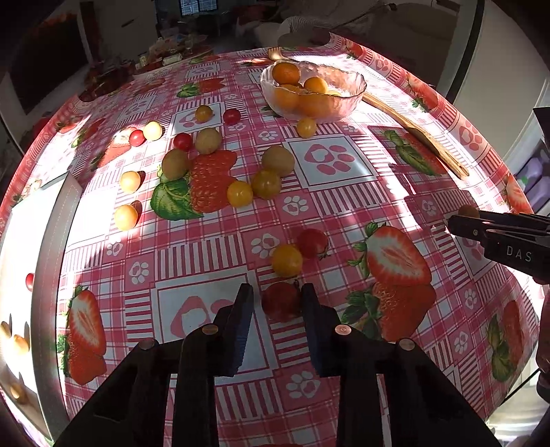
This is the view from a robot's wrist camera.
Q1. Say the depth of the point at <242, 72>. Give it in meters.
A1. Approximately 0.314 m.

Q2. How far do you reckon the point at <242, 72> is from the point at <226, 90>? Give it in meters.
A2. 0.098 m or so.

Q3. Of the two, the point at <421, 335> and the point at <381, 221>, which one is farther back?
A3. The point at <381, 221> is further away.

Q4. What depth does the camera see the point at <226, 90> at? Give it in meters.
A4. It's about 0.267 m away.

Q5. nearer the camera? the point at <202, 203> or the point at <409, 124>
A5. The point at <202, 203> is the nearer one.

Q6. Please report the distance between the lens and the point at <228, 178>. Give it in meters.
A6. Looks like 0.174 m.

